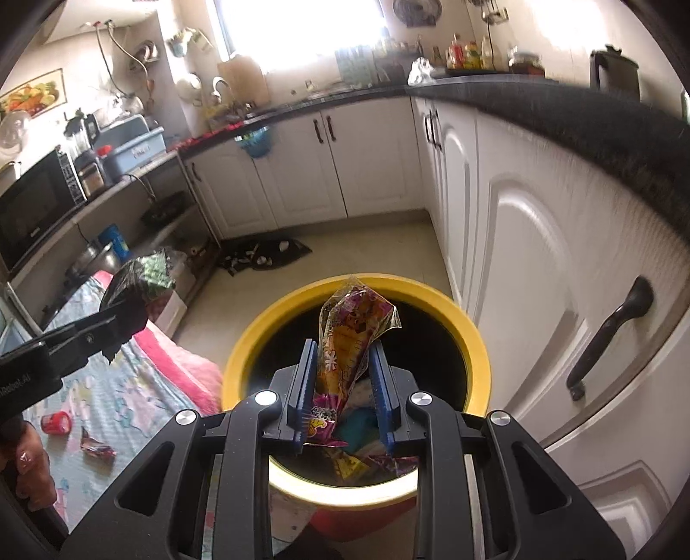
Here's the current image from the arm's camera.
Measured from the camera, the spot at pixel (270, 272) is 136 centimetres away.
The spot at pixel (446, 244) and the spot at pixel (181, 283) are 125 centimetres apart.
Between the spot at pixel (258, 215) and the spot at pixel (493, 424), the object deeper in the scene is the spot at pixel (258, 215).
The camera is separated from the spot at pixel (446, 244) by 88 centimetres.
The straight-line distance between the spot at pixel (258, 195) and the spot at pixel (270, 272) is 44 centimetres.
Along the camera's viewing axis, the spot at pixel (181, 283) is 120 centimetres out.
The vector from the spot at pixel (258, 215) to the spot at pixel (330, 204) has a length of 44 centimetres.
